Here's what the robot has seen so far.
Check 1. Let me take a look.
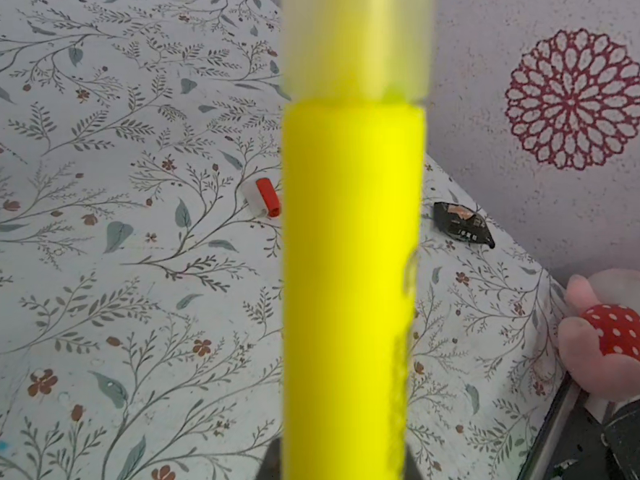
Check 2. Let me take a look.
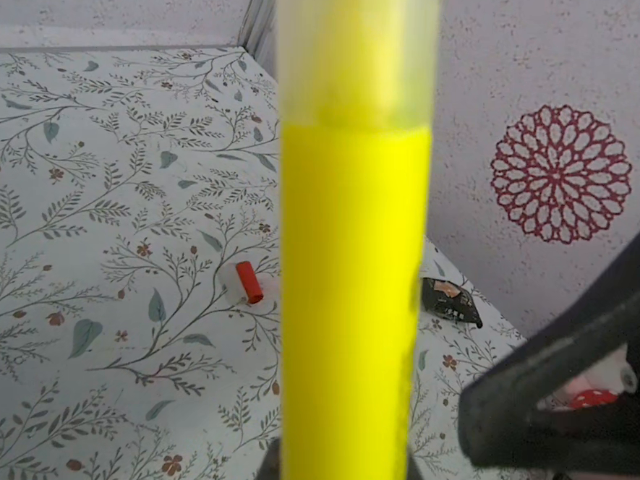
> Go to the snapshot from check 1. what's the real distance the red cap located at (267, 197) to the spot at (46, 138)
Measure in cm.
20.3
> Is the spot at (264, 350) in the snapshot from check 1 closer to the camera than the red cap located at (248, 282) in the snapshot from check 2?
Yes.
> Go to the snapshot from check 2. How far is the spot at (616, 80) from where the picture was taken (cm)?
53.5
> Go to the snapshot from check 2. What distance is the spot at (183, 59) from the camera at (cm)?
70.5
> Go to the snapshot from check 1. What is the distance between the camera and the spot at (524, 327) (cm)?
55.6
